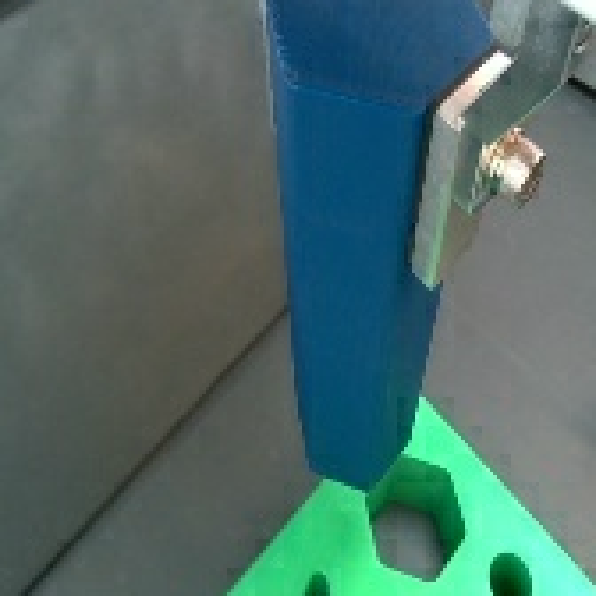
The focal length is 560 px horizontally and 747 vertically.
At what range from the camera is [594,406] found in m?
0.37

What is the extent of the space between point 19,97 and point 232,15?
144 millimetres

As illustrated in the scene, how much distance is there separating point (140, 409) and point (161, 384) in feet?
0.06

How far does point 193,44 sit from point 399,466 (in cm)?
24.3

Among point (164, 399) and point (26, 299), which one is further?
point (164, 399)

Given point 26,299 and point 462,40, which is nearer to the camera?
point 462,40

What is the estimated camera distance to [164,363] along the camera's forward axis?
1.202 feet

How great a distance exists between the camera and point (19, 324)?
1.055ft

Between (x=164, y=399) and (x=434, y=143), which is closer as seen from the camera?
(x=434, y=143)

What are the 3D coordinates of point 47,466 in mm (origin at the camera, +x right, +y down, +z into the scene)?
(-145, 73, 331)

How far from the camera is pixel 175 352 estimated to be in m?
0.37

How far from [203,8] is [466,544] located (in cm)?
29.9

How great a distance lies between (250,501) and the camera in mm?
349

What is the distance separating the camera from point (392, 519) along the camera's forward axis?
334 millimetres

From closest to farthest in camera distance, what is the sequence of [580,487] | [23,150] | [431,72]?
[431,72], [23,150], [580,487]

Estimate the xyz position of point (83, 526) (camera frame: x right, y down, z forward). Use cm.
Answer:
(-12.9, 10.4, 34.3)

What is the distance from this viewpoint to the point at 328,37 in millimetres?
119

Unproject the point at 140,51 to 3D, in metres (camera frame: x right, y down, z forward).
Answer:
(-0.099, -0.117, 0.354)

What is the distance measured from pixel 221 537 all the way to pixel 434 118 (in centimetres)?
27.8

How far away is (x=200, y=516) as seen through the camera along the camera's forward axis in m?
0.35

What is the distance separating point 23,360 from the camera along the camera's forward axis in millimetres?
323

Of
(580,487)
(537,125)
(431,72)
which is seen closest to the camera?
(431,72)

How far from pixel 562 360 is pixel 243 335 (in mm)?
228
